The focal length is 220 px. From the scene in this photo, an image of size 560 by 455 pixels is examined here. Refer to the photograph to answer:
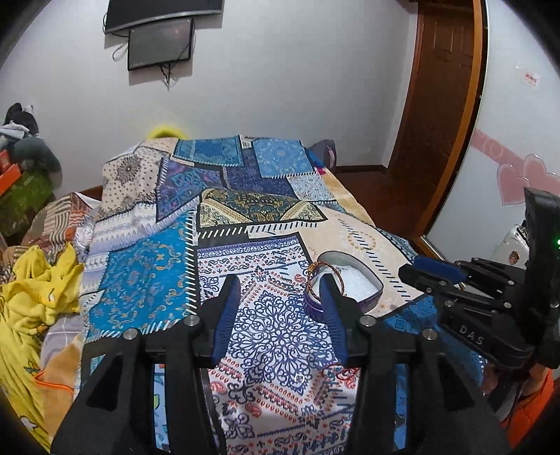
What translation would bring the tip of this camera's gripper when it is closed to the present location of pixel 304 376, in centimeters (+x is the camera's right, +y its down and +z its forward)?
(2.6, 12.7, 5.8)

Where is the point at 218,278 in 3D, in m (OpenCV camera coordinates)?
(-0.088, 0.076, 0.293)

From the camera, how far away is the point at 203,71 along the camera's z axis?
1.02m

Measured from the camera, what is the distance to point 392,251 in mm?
340

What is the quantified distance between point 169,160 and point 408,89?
6.973 feet

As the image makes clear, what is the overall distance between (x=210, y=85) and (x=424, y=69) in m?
1.83

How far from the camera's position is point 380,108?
1.65 m

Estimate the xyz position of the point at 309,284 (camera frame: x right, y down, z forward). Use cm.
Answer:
(3.4, 7.0, 24.8)

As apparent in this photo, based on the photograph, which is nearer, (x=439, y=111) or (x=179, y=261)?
(x=179, y=261)

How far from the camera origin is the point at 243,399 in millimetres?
149

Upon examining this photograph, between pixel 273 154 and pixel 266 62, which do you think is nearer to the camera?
pixel 273 154

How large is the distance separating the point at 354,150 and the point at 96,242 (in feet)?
6.65

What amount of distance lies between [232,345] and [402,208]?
184.9 centimetres

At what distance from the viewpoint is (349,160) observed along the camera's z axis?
1.94m

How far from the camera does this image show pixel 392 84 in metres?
1.50

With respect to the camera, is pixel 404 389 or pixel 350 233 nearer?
pixel 404 389

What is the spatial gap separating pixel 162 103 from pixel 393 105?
1990 mm

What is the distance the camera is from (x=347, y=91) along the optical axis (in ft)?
4.74

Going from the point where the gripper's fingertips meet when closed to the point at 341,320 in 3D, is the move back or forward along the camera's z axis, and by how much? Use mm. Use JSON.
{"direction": "back", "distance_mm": 51}

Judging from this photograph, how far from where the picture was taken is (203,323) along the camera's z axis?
75 mm

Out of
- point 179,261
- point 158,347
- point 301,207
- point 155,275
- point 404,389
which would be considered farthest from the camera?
point 301,207

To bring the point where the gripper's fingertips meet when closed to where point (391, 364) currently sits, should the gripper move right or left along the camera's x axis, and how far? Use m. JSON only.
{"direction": "right", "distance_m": 0.036}

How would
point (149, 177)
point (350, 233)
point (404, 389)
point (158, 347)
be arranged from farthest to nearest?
1. point (149, 177)
2. point (350, 233)
3. point (404, 389)
4. point (158, 347)

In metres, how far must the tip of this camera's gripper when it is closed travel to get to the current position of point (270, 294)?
0.16

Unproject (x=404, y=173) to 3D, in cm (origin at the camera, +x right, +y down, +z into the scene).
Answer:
(124.2, -52.6, 186.1)

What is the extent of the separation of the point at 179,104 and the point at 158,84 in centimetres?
21.1

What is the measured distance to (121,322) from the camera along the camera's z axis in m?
0.21
